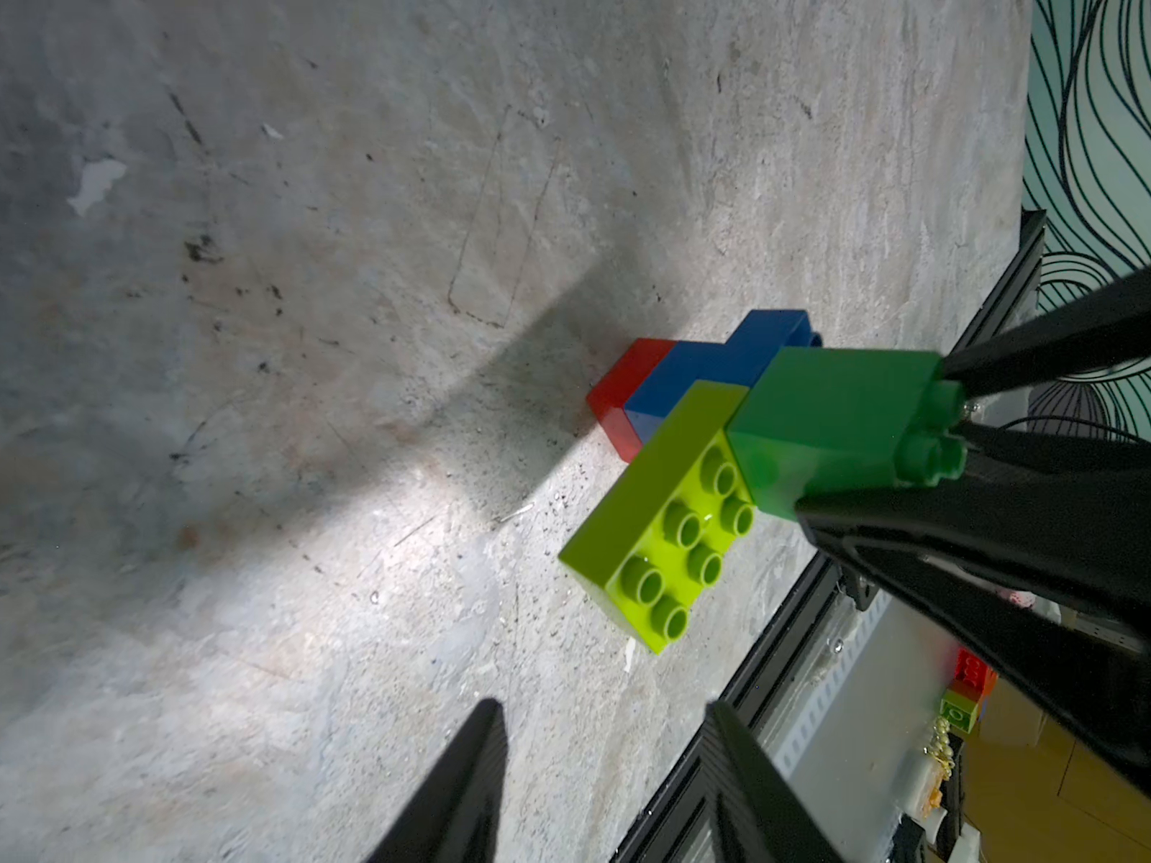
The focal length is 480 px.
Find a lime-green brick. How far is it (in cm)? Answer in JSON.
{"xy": [643, 552], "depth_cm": 11.8}
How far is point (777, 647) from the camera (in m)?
0.286
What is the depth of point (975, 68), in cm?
31.6
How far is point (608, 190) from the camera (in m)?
0.161
